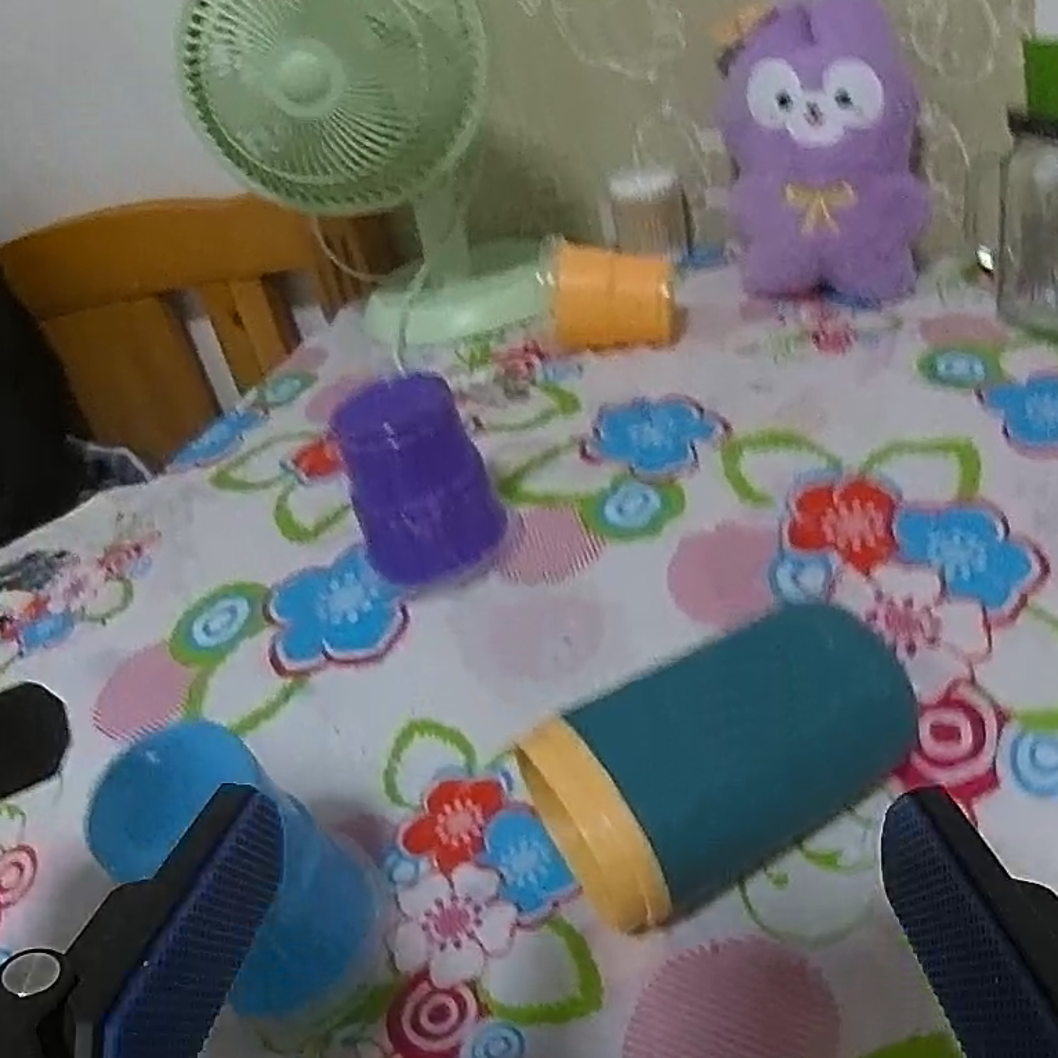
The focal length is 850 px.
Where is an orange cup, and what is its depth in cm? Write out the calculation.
Pixel: (605, 297)
Edge pixels: (549, 296), (673, 292)
Size in the image = sqrt((673 - 549)^2 + (296 - 292)^2) = 124 px
Actual size ≈ 7.6 cm
Distance = focal length * actual size / size in the image = 850 * 7.6 / 124 = 52.1 cm
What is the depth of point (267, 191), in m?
0.524
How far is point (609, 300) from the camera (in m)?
0.500
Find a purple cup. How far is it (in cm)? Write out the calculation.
Pixel: (421, 491)
Edge pixels: (390, 377), (450, 578)
Size in the image = sqrt((450 - 390)^2 + (578 - 377)^2) = 210 px
Actual size ≈ 9.1 cm
Distance = focal length * actual size / size in the image = 850 * 9.1 / 210 = 36.8 cm
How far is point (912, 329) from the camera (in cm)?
49.8
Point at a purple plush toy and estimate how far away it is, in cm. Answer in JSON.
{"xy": [821, 91], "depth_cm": 48.1}
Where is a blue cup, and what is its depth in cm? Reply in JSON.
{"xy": [322, 927], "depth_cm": 22.1}
